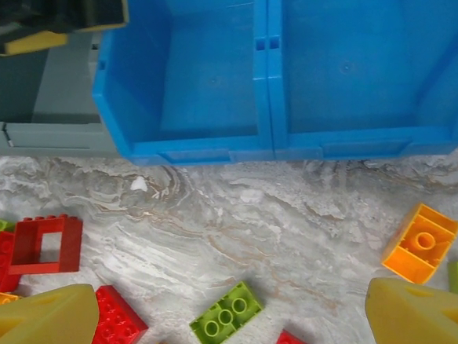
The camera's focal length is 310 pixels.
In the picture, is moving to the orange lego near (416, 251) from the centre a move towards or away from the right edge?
towards
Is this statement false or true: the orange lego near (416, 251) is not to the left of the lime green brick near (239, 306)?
true
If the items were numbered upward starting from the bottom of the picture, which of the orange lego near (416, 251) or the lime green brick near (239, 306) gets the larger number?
the orange lego
